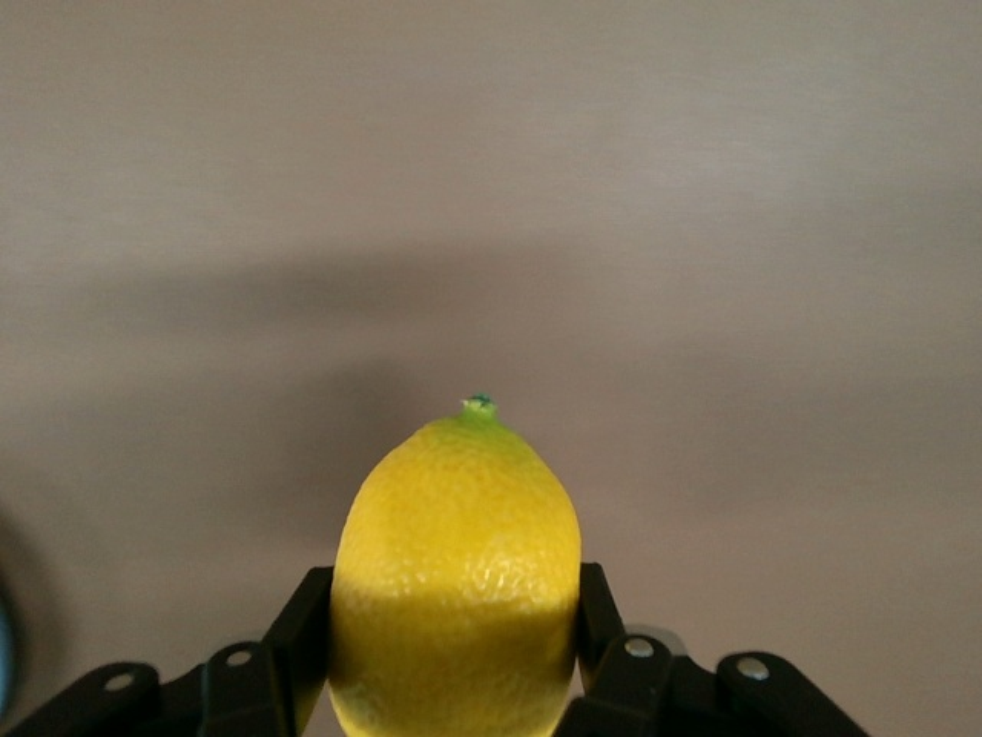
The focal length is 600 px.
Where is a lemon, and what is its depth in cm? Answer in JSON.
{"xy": [454, 591], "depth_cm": 11.7}
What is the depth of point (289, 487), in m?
0.297
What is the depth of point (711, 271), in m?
0.259
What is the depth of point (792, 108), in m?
0.241
